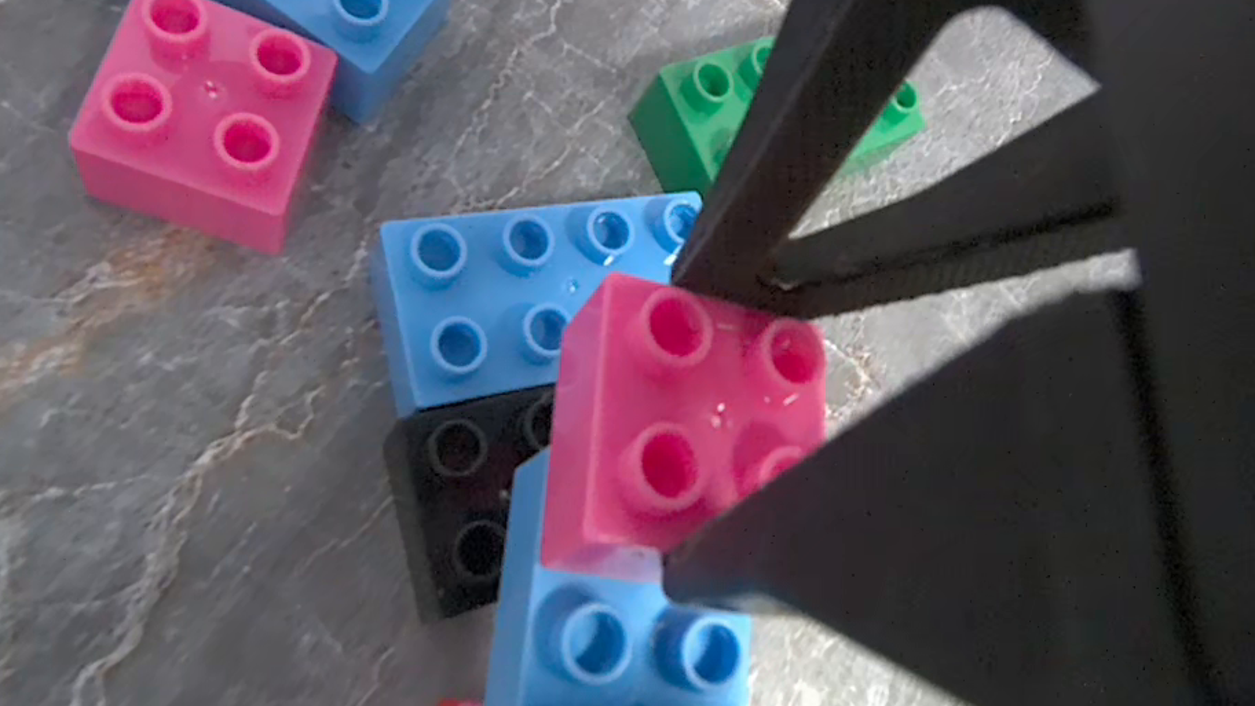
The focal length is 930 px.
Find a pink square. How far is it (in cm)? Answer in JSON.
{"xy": [191, 135], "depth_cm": 15.1}
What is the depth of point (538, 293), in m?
0.170
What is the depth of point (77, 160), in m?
0.147
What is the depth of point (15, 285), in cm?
15.2
